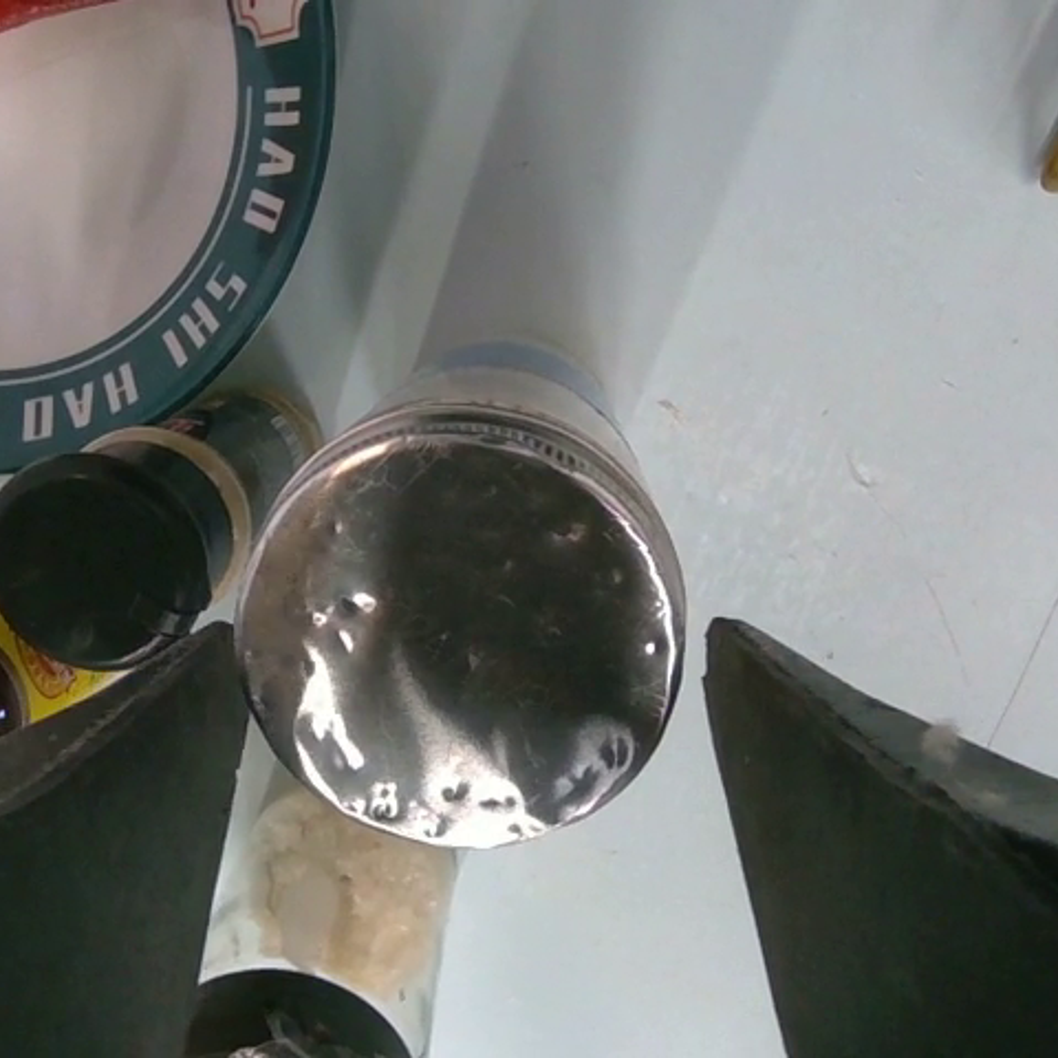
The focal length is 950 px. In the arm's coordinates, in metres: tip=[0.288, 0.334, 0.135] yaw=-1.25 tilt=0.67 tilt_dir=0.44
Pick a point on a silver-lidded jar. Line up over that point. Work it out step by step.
Silver-lidded jar: at (466, 629)
Where the gripper would land: (475, 641)
Gap right in the image ≈ 0.002 m
Gap up in the image ≈ 0.012 m
Image right, in the arm's axes = (cos(yaw), sin(yaw)) = (cos(-1.25), sin(-1.25)) = (0.315, -0.949)
Image up, in the arm's axes = (-sin(yaw), cos(yaw)) = (0.949, 0.315)
Move = gap right × image right + gap up × image up = 0.002 × (0.315, -0.949) + 0.012 × (0.949, 0.315) = (0.012, 0.002) m
Target = tip + move = (0.288, 0.334) + (0.012, 0.002) = (0.300, 0.336) m
Distance to move = √(0.012² + 0.002²) = 0.012 m
Lined up before the move (within 0.02 m)? 0.012 < 0.02, so yes
